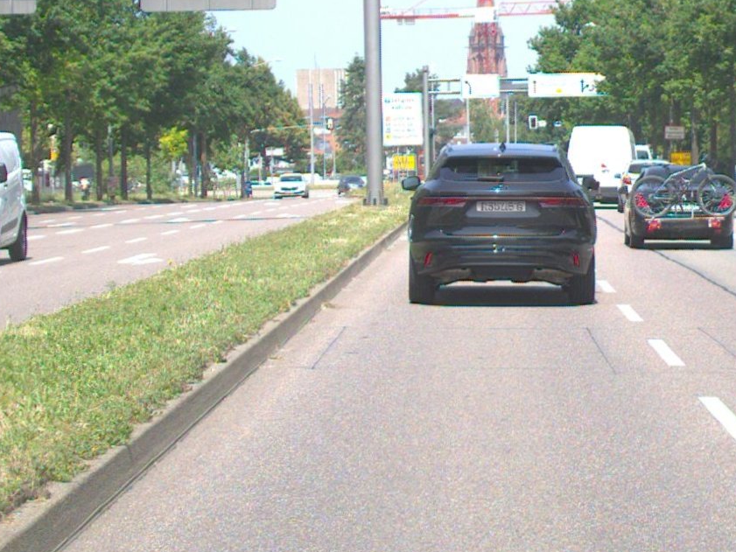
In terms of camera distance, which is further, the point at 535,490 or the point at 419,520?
the point at 535,490

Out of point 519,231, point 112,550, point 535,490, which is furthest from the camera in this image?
point 519,231

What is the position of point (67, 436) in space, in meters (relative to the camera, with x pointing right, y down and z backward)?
(-1.32, 0.70, -13.39)

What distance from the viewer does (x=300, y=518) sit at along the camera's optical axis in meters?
12.6

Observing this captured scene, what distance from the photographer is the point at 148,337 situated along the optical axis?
800 inches

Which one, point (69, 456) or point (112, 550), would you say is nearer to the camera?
point (112, 550)

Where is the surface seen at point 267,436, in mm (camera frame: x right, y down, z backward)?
(-538, 855, -16156)

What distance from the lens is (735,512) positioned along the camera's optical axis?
12924mm

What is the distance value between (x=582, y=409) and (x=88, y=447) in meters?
5.43

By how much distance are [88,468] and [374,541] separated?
1.41 metres

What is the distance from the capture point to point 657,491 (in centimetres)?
1341

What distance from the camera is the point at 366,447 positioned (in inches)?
611

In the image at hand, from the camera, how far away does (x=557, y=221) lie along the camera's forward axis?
29.5 m

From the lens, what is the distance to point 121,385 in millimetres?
16013

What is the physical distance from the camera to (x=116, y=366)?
17738 millimetres

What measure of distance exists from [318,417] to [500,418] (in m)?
1.05

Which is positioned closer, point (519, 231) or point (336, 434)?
point (336, 434)

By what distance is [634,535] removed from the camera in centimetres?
1200

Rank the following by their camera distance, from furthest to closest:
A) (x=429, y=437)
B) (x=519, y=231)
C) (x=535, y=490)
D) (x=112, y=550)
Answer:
(x=519, y=231)
(x=429, y=437)
(x=535, y=490)
(x=112, y=550)

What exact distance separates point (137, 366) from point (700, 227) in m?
31.8

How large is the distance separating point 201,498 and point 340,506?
67 centimetres

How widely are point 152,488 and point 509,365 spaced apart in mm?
8259

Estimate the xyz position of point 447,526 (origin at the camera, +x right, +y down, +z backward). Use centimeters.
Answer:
(33, 102, -1235)
